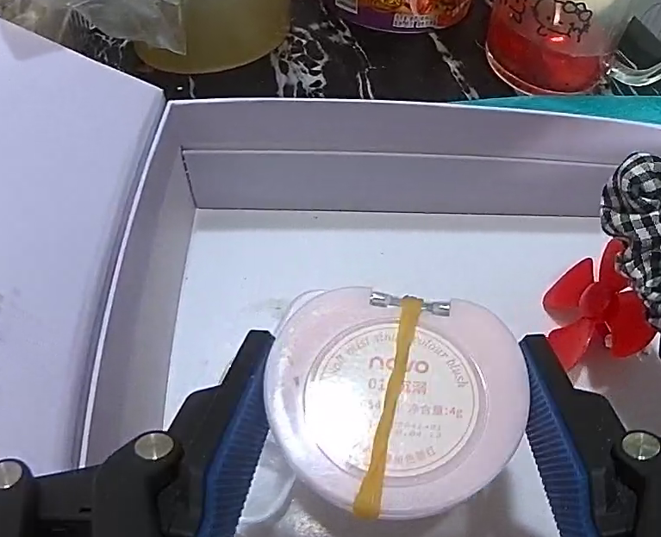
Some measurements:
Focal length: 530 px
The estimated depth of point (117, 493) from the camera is 7.2cm.
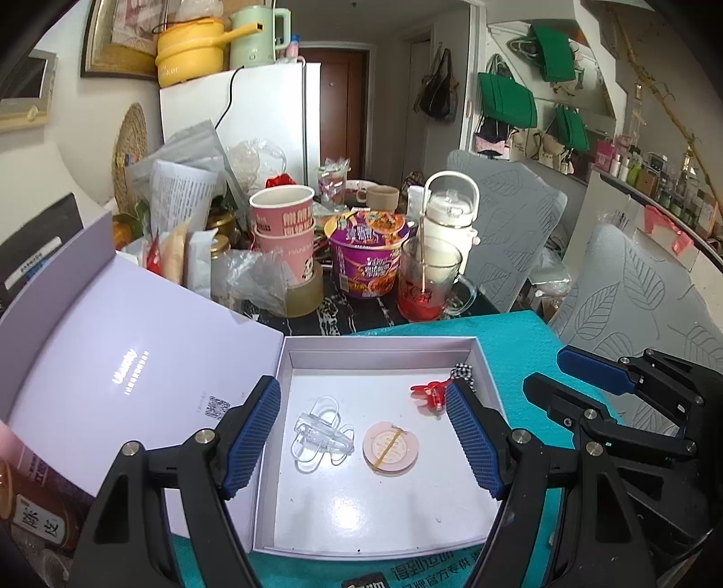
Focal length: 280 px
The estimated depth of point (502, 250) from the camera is 63.9cm.
